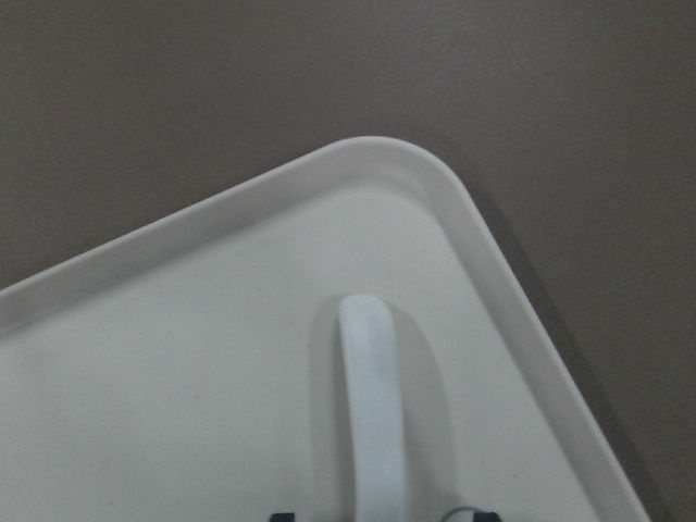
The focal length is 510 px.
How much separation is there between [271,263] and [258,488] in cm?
7.1

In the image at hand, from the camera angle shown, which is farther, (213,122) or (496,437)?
(213,122)

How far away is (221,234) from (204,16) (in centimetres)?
8.9

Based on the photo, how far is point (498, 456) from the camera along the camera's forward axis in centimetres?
15.8

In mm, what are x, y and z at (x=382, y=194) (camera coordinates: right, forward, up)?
(12, 176, 24)

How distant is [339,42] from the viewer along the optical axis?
192 millimetres

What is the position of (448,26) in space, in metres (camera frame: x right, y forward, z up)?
(0.038, 0.193, 0.091)

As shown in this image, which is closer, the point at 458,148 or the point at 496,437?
the point at 496,437

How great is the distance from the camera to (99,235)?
17.6 cm

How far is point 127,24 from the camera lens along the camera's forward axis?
0.194 meters

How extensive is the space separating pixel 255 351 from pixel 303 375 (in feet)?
0.059

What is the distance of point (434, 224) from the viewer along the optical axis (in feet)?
0.572

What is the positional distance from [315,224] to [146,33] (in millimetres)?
101

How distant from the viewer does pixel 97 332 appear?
167 mm

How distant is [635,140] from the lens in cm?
18.2

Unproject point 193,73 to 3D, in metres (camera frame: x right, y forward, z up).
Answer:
(-0.058, 0.189, 0.071)

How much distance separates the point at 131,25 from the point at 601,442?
0.218 m

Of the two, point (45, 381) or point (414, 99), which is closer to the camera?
point (45, 381)

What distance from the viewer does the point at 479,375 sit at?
163 millimetres

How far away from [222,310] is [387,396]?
0.061 m

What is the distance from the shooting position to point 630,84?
187 mm
